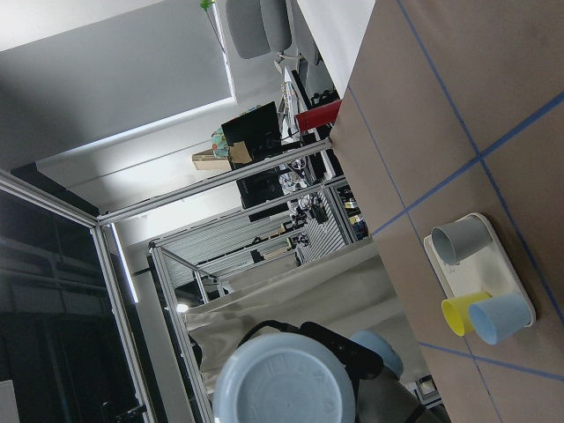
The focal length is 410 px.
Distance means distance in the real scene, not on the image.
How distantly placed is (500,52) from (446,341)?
836 mm

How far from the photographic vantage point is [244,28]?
2969 millimetres

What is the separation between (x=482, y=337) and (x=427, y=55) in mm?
522

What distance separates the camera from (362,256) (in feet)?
6.593

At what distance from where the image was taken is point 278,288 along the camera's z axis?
1995mm

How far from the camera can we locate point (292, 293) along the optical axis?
6.535ft

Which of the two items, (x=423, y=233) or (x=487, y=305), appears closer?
(x=487, y=305)

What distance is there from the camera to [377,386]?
422 millimetres

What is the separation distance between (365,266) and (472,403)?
0.953 metres

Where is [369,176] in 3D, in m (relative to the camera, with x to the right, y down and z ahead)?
(0.271, -0.105, 1.274)

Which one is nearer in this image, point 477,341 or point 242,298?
point 477,341

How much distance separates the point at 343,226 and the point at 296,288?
1.346 feet

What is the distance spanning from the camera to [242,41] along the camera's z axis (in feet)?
9.926

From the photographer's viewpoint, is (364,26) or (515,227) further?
(364,26)

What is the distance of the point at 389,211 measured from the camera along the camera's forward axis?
3.979ft

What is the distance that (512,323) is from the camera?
69.6cm

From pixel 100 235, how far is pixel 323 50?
1076mm

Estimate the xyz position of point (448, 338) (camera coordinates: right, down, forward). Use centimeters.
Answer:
(45.5, 35.5, 112.3)

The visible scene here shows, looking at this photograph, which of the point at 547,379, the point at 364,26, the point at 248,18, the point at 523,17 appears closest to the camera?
the point at 523,17

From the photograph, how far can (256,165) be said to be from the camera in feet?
5.004

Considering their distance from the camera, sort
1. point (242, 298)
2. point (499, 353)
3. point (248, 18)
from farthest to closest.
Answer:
point (248, 18) > point (242, 298) > point (499, 353)

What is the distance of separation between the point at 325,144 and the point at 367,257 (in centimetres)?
72.4

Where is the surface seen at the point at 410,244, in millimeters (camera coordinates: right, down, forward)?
(358, 97, 1148)
